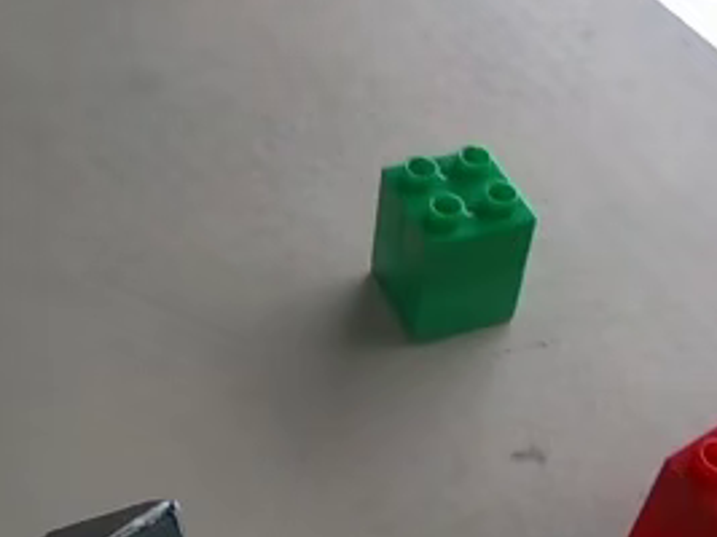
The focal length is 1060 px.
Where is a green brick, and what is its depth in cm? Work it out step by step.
Location: (457, 224)
Edge pixels: (433, 158), (474, 328)
Apparent span = √((474 - 433)² + (328 - 158)²) = 175 px
Actual span ≈ 4.4 cm
Distance from the camera = focal length · actual span / apparent span = 1060 · 4.4 / 175 = 26.7 cm
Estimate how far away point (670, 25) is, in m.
0.379
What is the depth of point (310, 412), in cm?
25.6
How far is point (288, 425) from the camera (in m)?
0.253
